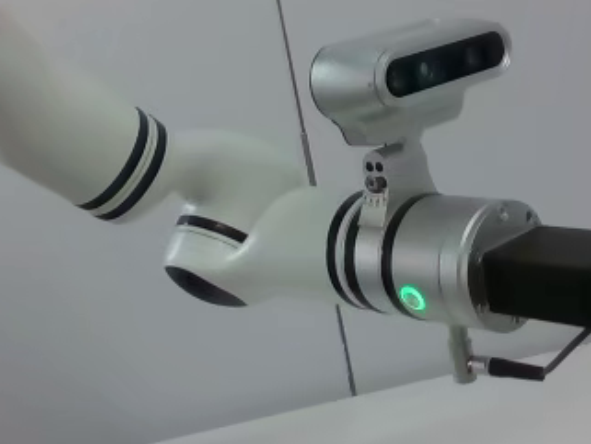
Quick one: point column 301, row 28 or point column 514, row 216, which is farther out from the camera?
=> Point column 301, row 28.
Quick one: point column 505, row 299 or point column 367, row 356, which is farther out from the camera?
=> Point column 367, row 356.
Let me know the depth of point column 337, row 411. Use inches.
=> 34.5 in.
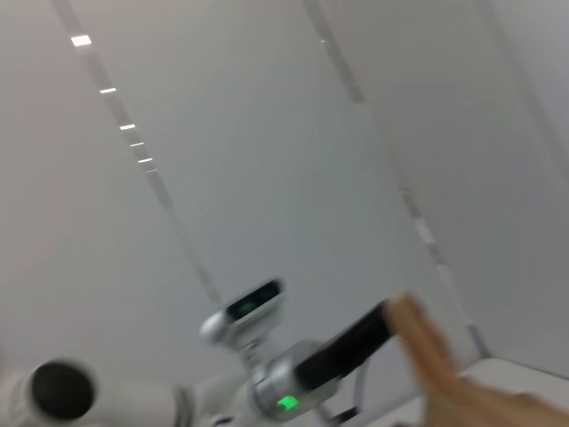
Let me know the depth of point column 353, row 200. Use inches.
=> 38.7 in.
